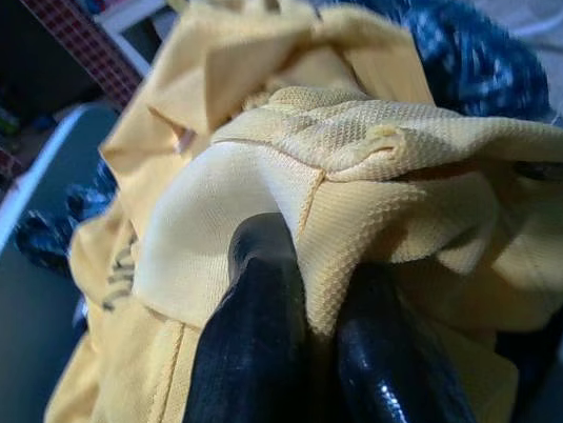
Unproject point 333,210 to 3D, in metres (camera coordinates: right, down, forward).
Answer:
(0.008, 0.000, 0.067)

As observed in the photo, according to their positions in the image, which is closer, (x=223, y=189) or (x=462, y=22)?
(x=223, y=189)

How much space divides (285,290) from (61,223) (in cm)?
30.9

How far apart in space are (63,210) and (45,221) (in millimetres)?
44

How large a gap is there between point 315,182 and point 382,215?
0.01 meters

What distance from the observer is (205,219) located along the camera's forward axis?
0.12 m

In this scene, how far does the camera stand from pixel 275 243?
74 millimetres

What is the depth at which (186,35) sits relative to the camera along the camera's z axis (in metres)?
0.21

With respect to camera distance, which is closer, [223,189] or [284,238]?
[284,238]

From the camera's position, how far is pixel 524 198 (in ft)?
0.33

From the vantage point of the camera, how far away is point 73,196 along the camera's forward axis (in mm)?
333

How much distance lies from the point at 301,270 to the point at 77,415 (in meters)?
0.23

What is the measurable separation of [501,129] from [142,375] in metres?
0.12

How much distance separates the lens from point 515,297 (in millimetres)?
110

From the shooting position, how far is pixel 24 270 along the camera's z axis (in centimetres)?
31.8

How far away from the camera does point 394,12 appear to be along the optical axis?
0.21 meters

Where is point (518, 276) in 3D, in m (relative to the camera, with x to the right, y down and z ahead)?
(0.060, 0.016, 0.107)

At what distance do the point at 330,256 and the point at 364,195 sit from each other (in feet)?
0.04

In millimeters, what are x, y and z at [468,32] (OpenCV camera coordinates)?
(88, -84, 201)

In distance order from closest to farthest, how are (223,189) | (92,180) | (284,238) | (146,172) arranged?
(284,238)
(223,189)
(146,172)
(92,180)

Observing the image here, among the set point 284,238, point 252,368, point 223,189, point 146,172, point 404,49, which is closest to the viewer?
point 252,368

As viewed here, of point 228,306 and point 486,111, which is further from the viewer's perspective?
point 486,111

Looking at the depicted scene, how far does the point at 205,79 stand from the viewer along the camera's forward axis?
18.9 cm
